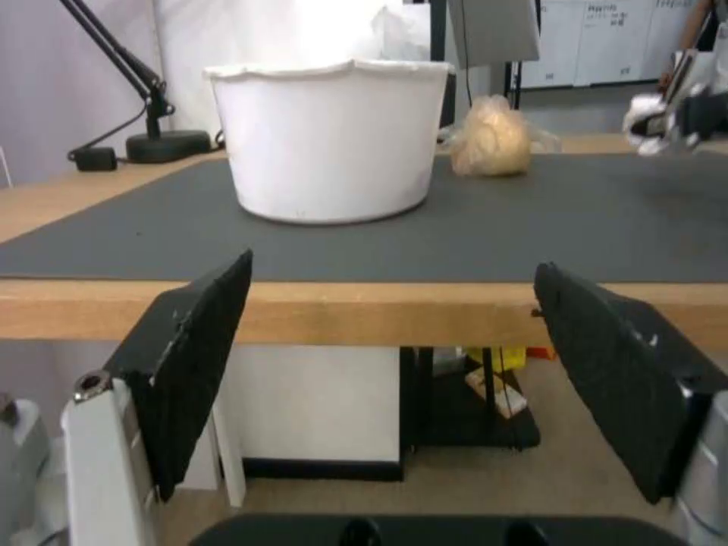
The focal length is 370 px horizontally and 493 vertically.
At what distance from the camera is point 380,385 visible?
3.436 ft

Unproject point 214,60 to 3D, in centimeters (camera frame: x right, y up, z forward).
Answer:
(-33.5, 36.0, 82.3)

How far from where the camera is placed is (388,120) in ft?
0.932

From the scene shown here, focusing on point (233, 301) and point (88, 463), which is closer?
point (88, 463)

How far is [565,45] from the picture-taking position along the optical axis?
258.6 centimetres

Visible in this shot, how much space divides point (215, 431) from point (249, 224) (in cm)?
91.2

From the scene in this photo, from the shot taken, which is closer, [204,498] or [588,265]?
[588,265]

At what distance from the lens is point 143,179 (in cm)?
49.4

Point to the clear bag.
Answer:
(493, 136)

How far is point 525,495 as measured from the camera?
1063mm

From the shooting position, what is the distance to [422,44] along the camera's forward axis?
2.327ft

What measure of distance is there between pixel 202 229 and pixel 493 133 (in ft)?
1.054

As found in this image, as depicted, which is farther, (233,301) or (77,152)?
(77,152)

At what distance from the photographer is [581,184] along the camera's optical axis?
15.88 inches

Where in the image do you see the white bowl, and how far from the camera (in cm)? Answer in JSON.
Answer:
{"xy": [330, 136], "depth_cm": 27.6}

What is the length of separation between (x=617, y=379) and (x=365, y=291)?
0.143m

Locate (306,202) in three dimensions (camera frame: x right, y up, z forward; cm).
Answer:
(-4.6, 4.3, 29.9)

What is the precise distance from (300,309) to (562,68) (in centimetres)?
303.0

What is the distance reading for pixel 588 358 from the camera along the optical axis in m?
0.101
